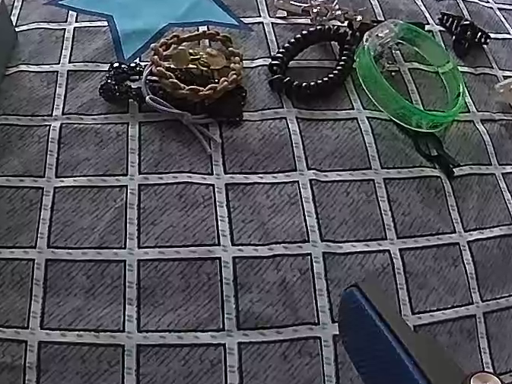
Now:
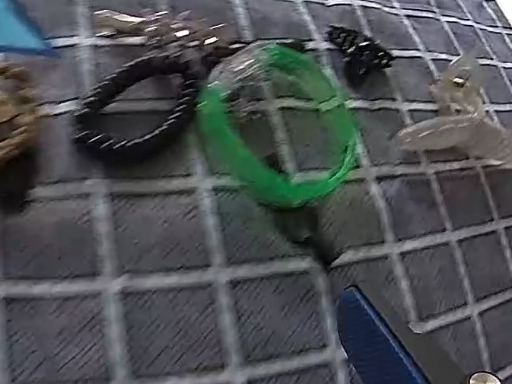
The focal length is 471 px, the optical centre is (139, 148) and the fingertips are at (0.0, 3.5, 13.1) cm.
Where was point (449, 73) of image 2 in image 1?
out of view
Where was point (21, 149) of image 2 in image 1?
[235, 84]
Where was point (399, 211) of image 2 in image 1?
[500, 145]
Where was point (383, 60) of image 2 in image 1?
[481, 38]
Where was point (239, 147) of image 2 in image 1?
[386, 87]
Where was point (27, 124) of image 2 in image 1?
[237, 69]
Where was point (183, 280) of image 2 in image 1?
[353, 176]
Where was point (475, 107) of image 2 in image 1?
out of view
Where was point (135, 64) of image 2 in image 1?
[307, 33]
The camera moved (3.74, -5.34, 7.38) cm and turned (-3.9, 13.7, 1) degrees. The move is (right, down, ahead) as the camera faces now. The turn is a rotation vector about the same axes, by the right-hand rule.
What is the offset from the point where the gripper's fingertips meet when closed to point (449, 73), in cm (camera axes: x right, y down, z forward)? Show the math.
In image 1: out of view, so can't triangulate
Depth by eye ≈ 22.8 cm
Right of the camera ≈ 18.0 cm
Down from the camera ≈ -4.4 cm
Offset = (right, down, depth) − fingertips = (18.0, -4.4, 22.8) − (0.0, 3.5, 13.1) = (18.0, -7.9, 9.7) cm
Would closing now pinch that exact spot? no
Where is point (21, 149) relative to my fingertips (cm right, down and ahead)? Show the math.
In image 1: (235, 84)
Lens distortion: small
Corrected for the turn = (235, 84) rotated by (3.9, -13.7, -1) degrees = (120, 52)
Shift in x = 120 − 21 = 99 px
Pixels from centre = 120 − 139 = -19 px
Depth = (focal length × move right − pixels from centre × move ahead) / shift = (471 × 3.74 − (-19) × 7.38) / 99 = (1761.54 − (-140.22)) / 99 = 1901.76 / 99 = 19.2 cm
Right of the camera = (x − centre x) × depth / focal length = (21 − 139) × 19.2 / 471 = -4.8 cm
Down from the camera = (y − centre y) × depth / focal length = (149 − 148) × 19.2 / 471 = 0.0 cm
Offset = (right, down, depth) − fingertips = (-4.8, 0.0, 19.2) − (0.0, 3.5, 13.1) = (-4.8, -3.5, 6.1) cm
Would closing now pinch that exact spot? no
